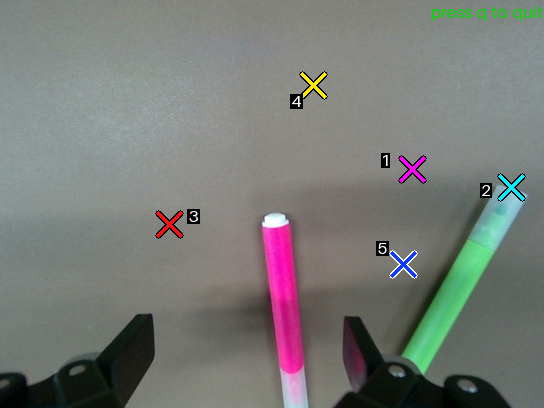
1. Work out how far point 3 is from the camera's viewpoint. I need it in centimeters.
19.8 cm
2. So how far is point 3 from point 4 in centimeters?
11.7 cm
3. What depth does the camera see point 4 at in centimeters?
18.3 cm
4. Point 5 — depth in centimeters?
19.7 cm
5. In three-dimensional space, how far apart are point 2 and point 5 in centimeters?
7.5 cm
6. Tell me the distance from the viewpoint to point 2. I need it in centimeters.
18.7 cm
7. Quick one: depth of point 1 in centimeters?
18.8 cm
